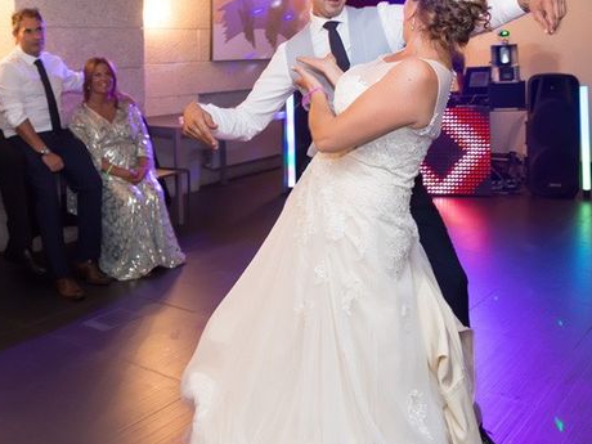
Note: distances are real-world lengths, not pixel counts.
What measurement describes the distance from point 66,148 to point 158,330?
1.53 metres

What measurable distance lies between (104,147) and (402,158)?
313 centimetres

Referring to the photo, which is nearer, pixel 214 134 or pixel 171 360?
pixel 214 134

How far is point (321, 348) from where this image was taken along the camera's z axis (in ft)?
7.00

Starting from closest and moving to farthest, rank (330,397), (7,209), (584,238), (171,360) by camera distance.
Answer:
(330,397)
(171,360)
(7,209)
(584,238)

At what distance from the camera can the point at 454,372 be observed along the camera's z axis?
2242 mm

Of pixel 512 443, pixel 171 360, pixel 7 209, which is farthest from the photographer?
pixel 7 209

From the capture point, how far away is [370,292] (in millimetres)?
2143

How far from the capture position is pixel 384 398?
6.90 feet

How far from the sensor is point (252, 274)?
2.37 m

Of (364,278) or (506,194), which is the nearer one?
(364,278)

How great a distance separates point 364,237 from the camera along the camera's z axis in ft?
7.05

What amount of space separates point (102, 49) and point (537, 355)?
149 inches

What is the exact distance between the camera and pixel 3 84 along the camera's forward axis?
15.4 feet

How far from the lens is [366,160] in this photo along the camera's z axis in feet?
7.06

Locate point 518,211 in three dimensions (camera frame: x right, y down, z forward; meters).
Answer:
(1.81, -0.08, 6.70)

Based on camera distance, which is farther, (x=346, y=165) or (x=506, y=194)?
(x=506, y=194)

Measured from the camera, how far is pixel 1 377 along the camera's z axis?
335 cm

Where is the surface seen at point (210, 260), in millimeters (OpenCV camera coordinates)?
(-545, 245, 5176)

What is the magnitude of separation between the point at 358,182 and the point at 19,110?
3.16m

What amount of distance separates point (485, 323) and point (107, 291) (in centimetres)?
205

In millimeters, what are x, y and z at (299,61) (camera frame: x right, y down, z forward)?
(9, -452, 2282)

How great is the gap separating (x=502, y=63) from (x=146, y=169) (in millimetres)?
4209
